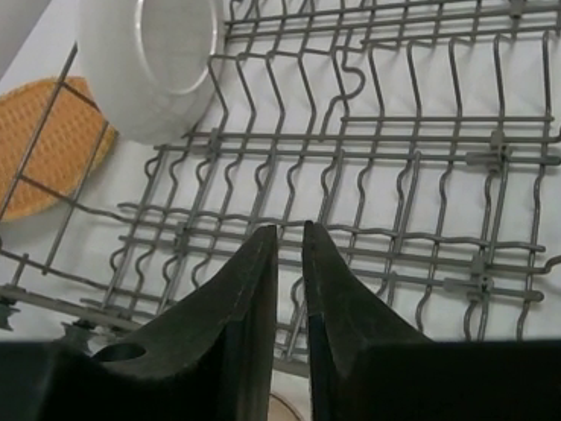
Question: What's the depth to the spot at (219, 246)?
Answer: about 12.6 cm

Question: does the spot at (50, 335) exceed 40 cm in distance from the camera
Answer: yes

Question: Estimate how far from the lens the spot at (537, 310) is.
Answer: about 33.1 cm

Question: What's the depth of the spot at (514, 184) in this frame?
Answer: about 36.2 cm

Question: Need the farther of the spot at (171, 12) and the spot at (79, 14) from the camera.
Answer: the spot at (171, 12)

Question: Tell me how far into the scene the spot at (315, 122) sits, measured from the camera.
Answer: about 45.8 cm

